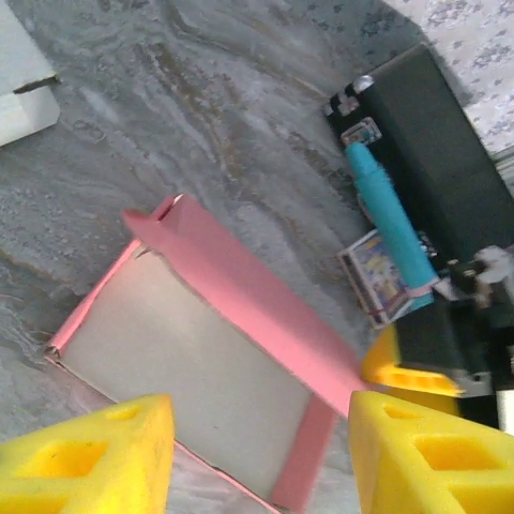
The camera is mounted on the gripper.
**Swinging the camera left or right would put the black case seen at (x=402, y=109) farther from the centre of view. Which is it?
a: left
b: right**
a

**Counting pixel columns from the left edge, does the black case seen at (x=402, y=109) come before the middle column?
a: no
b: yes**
a

